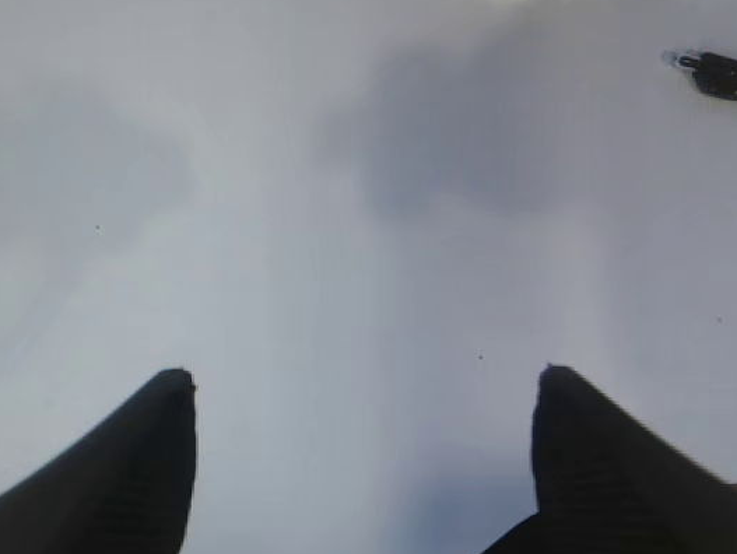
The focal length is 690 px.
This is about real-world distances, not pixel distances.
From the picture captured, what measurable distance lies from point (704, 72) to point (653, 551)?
0.837 feet

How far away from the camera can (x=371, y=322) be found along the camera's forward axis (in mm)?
276

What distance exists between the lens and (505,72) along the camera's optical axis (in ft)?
0.901

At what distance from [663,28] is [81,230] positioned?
9.67 inches

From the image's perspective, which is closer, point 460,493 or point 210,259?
point 210,259

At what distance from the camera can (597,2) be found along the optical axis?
27.8 centimetres

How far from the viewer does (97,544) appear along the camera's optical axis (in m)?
0.081

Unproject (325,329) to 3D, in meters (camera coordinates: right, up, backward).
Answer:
(-0.017, -0.021, -0.273)

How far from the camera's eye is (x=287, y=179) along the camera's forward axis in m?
0.266

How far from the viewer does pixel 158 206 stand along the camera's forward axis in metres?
0.260

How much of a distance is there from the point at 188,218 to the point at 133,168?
2.8 cm

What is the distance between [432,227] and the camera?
27.6 cm

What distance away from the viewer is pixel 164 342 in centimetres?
26.4

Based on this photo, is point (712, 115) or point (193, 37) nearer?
point (193, 37)

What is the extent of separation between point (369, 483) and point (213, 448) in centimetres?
6.4

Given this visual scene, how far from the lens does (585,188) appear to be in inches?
11.18

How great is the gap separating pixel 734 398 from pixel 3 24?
0.327 m

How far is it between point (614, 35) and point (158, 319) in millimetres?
215

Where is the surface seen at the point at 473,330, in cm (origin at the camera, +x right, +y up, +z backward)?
(4.3, -2.2, -28.2)

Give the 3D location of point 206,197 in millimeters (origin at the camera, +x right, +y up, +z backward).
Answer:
(-62, 30, -262)

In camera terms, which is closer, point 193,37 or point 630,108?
point 193,37
